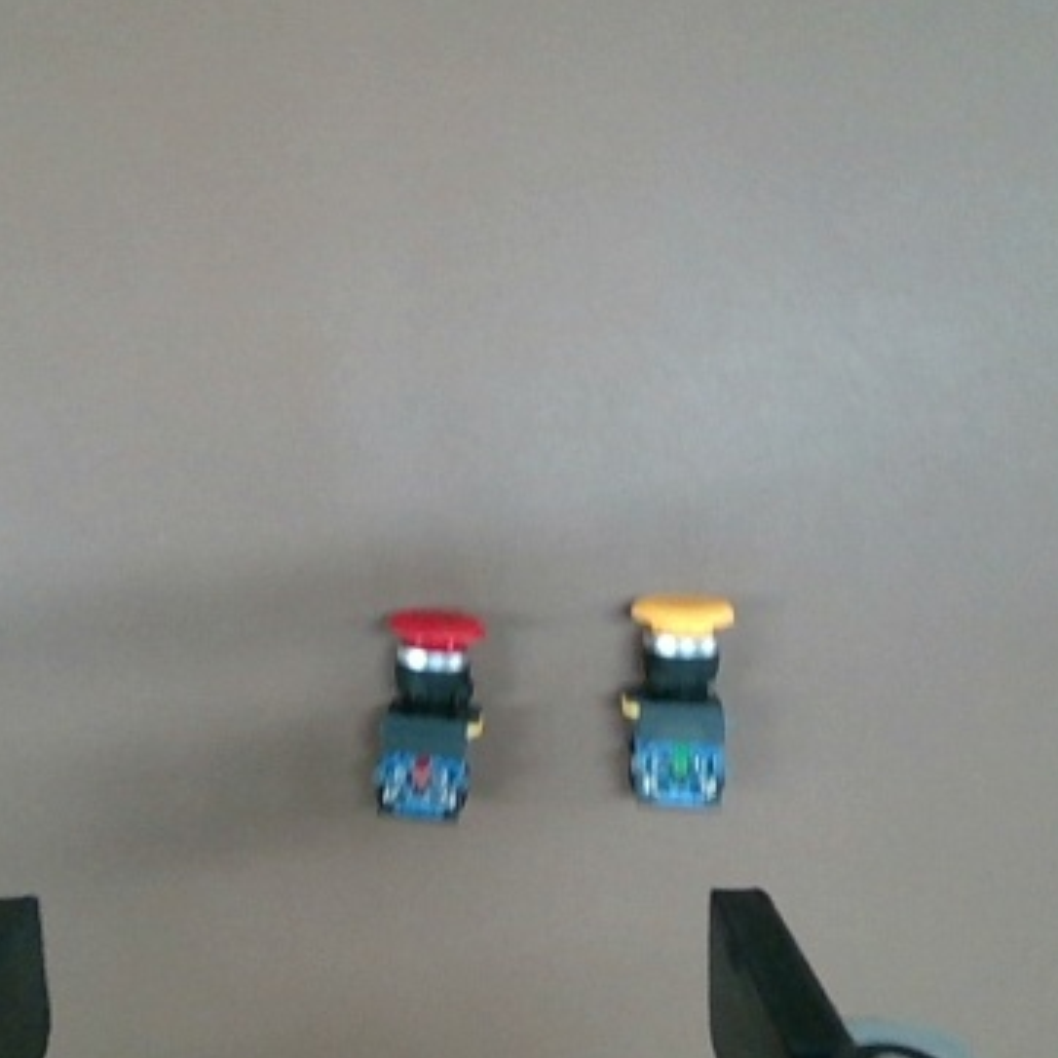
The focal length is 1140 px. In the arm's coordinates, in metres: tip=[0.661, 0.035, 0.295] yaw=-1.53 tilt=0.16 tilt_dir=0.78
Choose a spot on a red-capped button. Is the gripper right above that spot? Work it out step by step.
Red-capped button: pixel (439, 629)
Spot straight below the gripper: (495, 647)
Gap right in the picture ≈ -0.020 m
Gap up in the picture ≈ 0.010 m
Picture right, in the arm's axes = (cos(yaw), sin(yaw)) = (cos(-1.53), sin(-1.53)) = (0.041, -0.999)
Picture up, in the arm's axes = (-sin(yaw), cos(yaw)) = (0.999, 0.041)
Move = gap right · picture right + gap up · picture up = -0.020 · (0.041, -0.999) + 0.010 · (0.999, 0.041) = (0.009, 0.020) m
Target = tip + move = (0.661, 0.035) + (0.009, 0.020) = (0.670, 0.055) m
Length of the move = √(0.009² + 0.020²) = 0.022 m
Lined up (within 0.02 m)? 0.022 ≥ 0.02, so no
